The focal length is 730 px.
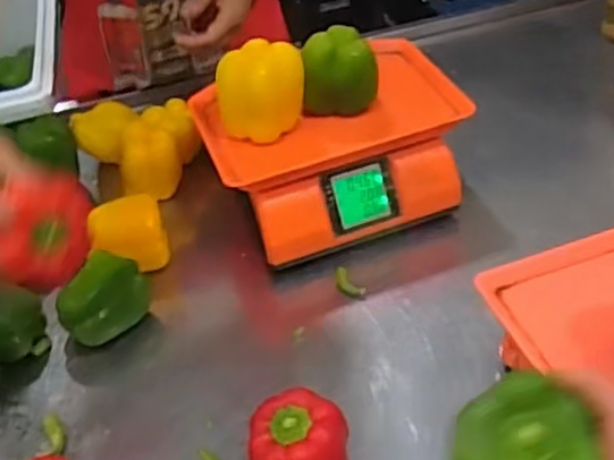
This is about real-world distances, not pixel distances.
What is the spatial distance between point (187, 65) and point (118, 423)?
1.771 feet

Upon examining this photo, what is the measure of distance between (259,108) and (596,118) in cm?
51.5

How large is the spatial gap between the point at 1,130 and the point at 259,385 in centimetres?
50.3

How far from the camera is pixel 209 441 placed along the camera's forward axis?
657mm

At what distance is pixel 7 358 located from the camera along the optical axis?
72.2 centimetres

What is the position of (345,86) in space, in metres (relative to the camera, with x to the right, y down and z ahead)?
(0.041, -0.154, 0.786)

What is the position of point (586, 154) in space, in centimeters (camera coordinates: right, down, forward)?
(37.1, -10.0, 96.7)

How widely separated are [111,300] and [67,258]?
4.83 inches

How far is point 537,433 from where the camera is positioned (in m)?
0.369

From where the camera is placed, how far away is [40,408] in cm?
70.7

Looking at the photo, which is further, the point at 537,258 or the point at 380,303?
the point at 380,303

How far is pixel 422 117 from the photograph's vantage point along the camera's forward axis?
2.636 ft

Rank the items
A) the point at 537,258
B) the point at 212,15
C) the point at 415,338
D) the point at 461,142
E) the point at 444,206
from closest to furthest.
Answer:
the point at 537,258, the point at 415,338, the point at 444,206, the point at 212,15, the point at 461,142

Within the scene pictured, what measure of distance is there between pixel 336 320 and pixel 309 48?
29.0cm

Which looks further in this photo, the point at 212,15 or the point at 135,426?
the point at 212,15

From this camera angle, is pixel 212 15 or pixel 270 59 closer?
pixel 270 59

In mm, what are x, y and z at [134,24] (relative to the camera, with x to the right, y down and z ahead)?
(-222, -266, 951)

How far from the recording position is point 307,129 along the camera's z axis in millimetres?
799

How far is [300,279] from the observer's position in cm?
80.5

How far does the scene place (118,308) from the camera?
2.446ft

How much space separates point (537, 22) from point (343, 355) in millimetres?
744

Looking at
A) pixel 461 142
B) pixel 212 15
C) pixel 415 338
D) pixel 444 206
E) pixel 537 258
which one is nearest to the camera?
pixel 537 258

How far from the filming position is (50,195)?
605 millimetres
